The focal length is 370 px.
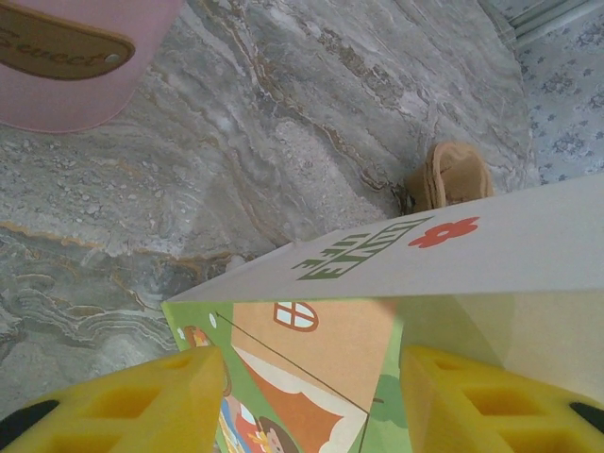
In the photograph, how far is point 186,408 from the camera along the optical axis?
2.69 inches

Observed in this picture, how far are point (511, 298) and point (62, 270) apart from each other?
0.21m

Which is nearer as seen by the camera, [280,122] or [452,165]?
[280,122]

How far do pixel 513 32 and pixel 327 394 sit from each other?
782mm

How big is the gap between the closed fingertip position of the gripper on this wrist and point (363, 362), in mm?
21

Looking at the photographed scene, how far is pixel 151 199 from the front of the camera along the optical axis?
8.97 inches

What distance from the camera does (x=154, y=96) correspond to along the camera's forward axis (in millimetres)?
239

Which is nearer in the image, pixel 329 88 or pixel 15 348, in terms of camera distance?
pixel 15 348

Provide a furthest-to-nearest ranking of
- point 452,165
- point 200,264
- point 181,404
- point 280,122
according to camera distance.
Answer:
point 452,165
point 280,122
point 200,264
point 181,404

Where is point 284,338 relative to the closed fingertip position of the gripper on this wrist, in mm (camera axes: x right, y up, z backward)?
(-9, -5, -41)

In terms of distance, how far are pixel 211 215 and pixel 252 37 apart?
15.3 cm

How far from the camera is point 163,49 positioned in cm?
24.7

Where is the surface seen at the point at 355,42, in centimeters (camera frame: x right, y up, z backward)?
(5.0, 18.8, -37.6)

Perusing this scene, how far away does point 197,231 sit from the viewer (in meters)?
0.24

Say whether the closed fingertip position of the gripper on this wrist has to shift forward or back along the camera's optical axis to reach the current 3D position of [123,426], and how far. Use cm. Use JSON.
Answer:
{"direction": "back", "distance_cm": 3.6}

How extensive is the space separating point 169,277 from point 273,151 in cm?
12.5

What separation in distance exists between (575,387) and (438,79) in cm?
47.1

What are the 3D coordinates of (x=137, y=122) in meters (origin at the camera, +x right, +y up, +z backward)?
(-0.106, 0.065, -0.230)

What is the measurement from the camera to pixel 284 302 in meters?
0.13

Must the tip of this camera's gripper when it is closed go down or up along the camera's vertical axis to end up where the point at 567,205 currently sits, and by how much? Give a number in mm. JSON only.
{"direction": "up", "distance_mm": 42}

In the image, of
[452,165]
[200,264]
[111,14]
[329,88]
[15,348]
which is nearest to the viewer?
[111,14]

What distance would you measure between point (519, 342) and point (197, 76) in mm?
257

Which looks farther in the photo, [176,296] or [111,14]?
[176,296]

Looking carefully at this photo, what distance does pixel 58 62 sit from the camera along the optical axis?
0.14 metres

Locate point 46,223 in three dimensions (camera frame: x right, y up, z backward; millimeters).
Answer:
(-137, 2, -193)

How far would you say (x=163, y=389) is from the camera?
2.69 inches

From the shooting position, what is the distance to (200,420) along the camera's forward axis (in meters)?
0.08
